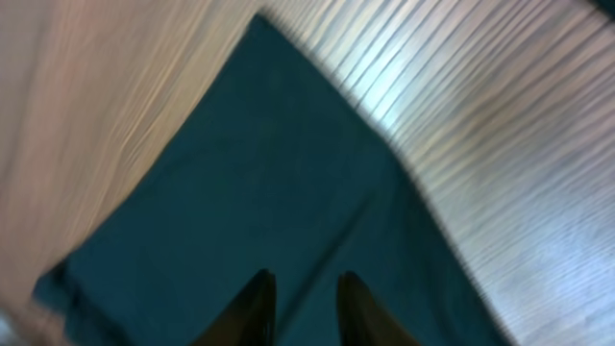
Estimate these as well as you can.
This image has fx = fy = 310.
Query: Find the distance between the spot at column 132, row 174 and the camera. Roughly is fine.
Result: 352 mm.
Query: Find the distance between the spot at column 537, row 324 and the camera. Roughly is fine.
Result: 235 mm.
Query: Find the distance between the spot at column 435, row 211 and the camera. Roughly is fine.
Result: 241 mm.
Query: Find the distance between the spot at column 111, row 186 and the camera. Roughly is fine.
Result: 370 mm.
